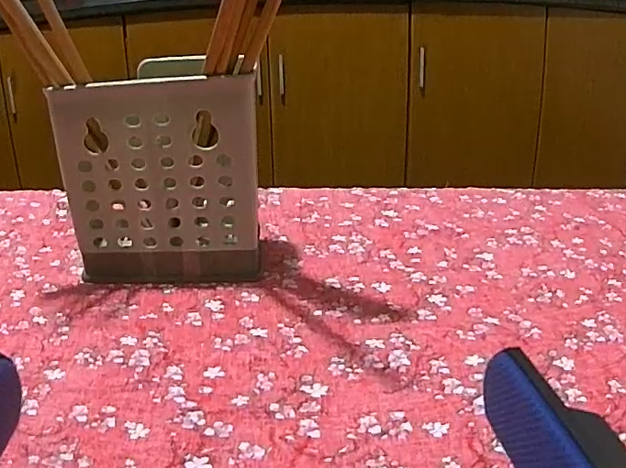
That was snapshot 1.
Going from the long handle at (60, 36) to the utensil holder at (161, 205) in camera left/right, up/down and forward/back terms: 5.4cm to the right, 10.0cm down and 5.8cm forward.
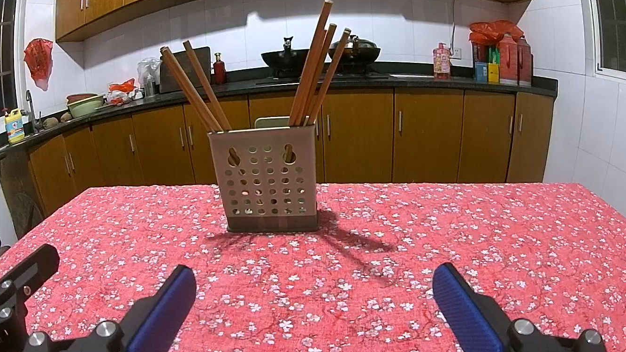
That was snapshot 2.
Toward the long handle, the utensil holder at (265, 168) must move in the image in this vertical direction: up.
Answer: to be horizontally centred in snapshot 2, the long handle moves right.
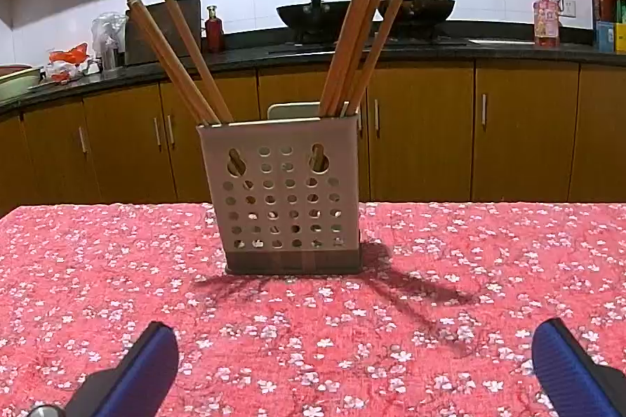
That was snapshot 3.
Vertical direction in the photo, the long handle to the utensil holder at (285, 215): down.
